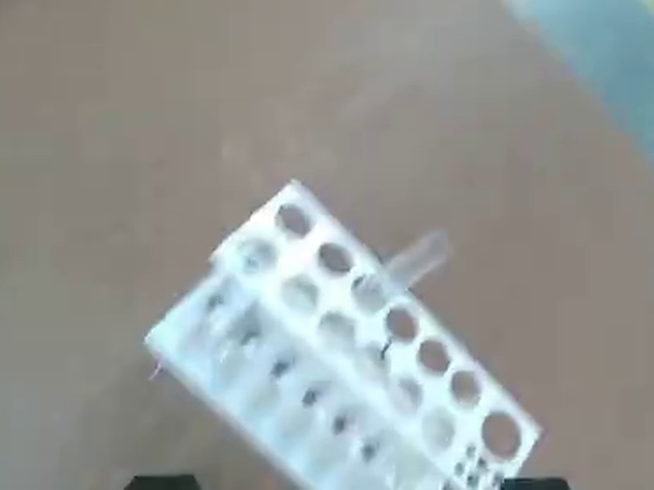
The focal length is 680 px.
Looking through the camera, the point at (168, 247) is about 473 millimetres away.
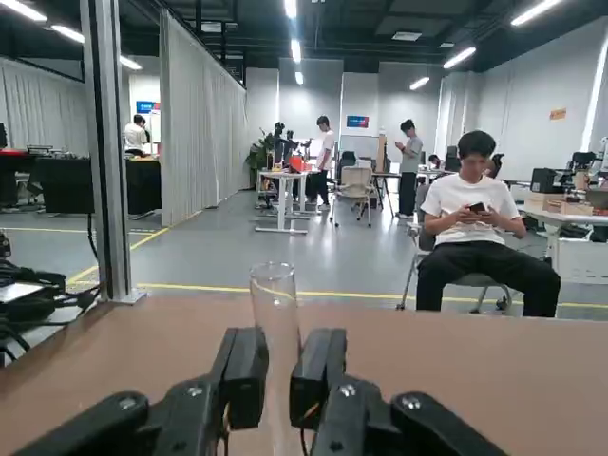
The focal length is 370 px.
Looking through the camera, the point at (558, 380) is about 461 millimetres away.
